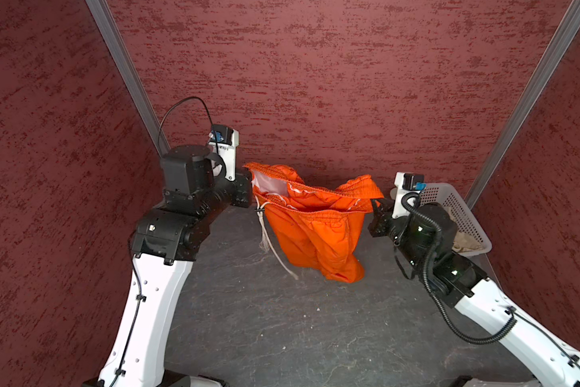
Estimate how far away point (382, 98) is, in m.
0.910
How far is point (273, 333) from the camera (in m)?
0.891
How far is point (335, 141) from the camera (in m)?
1.028
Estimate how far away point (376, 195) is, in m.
0.642
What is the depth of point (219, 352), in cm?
85.3
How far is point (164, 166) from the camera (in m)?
0.403
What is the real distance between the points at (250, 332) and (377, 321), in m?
0.399
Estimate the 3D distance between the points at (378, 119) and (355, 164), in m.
0.190
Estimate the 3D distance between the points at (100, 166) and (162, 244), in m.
0.541
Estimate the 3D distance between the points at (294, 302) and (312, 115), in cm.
61.7
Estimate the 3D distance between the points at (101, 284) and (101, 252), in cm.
8.2
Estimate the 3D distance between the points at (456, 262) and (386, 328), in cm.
46.3
